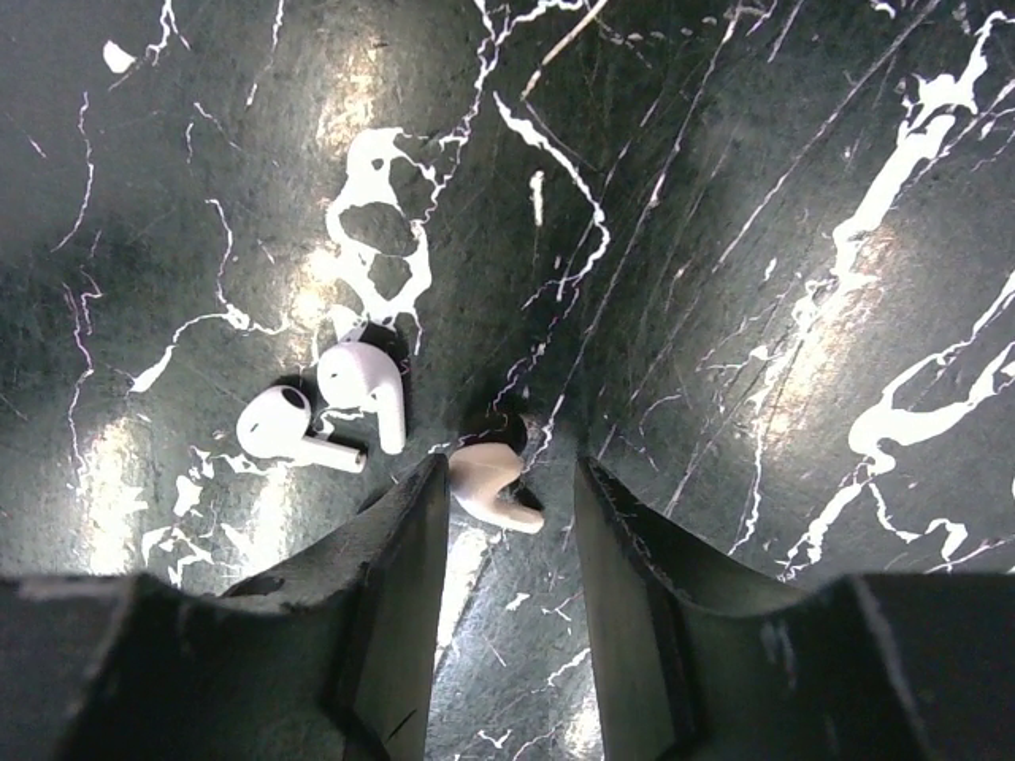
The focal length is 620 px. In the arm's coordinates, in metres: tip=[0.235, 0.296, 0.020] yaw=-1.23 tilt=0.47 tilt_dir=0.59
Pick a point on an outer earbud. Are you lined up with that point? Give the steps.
Outer earbud: at (484, 468)
Where the gripper would land: (506, 468)
Error right in the image ≈ -0.005 m
Error up in the image ≈ 0.001 m
Image right, in the arm's axes = (cos(yaw), sin(yaw)) = (cos(-1.23), sin(-1.23)) = (0.334, -0.942)
Image up, in the arm's axes = (-sin(yaw), cos(yaw)) = (0.942, 0.334)
Move = error right × image right + error up × image up = -0.005 × (0.334, -0.942) + 0.001 × (0.942, 0.334) = (-0.001, 0.005) m
Target = tip + move = (0.235, 0.296) + (-0.001, 0.005) = (0.234, 0.301) m
Length of the move = √((-0.001)² + 0.005²) = 0.005 m
Lined up (within 0.02 m)? 0.005 < 0.02, so yes
